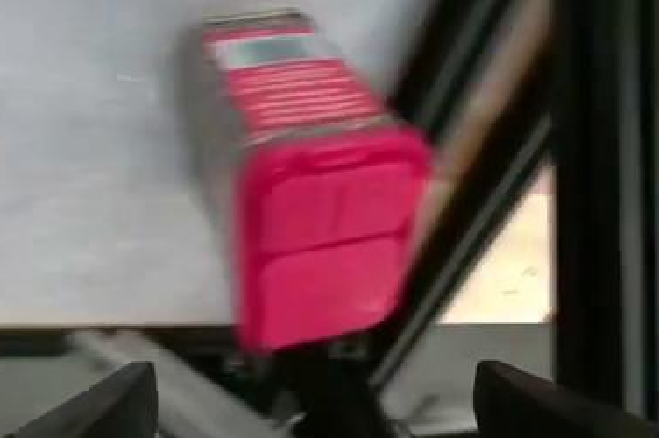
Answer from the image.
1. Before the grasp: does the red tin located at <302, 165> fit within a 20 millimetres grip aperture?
no
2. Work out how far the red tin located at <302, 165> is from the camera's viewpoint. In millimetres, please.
about 133 millimetres
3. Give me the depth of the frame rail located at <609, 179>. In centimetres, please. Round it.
about 15 centimetres
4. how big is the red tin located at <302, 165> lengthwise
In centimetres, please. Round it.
about 10 centimetres
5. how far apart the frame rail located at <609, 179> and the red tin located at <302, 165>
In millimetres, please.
about 85 millimetres
